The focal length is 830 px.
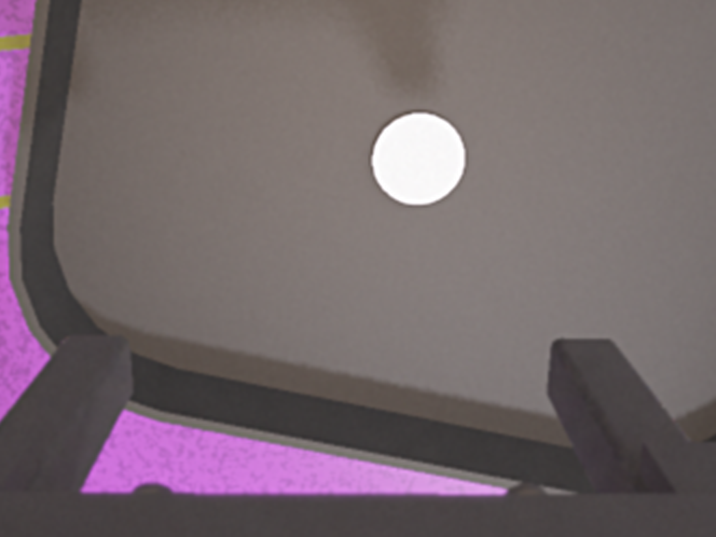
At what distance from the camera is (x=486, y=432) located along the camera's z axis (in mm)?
225

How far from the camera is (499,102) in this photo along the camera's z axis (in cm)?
19.8

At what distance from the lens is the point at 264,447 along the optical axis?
0.23 m

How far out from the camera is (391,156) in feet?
0.65

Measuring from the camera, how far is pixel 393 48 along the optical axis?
193 mm

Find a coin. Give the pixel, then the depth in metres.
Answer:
(417, 158), 0.199 metres

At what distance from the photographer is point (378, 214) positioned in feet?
0.67
